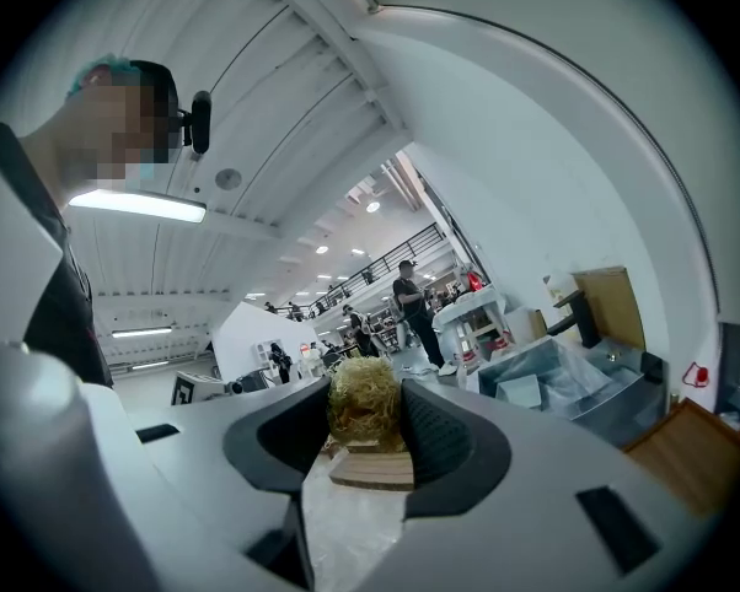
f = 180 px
Input: How far is pixel [482, 230] from me, looking through this camera? Use m.
Output: About 1.51 metres.
Input: Range to pixel [535, 308]? Use m.
Output: About 1.09 metres.
Input: Please estimate how far pixel [432, 162] lies from the straw-coloured scrubber at [364, 398]. Use m.
Output: About 2.21 metres.
